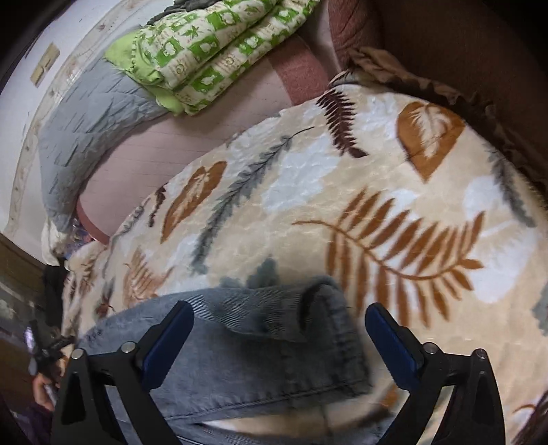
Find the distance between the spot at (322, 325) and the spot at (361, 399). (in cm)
approximately 7.3 centimetres
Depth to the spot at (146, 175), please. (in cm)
approximately 40.6 centimetres
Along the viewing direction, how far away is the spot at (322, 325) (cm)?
approximately 15.7 centimetres
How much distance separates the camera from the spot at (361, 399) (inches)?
approximately 4.7 inches
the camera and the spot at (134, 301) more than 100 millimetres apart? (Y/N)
Y
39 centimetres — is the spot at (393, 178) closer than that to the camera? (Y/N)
Y
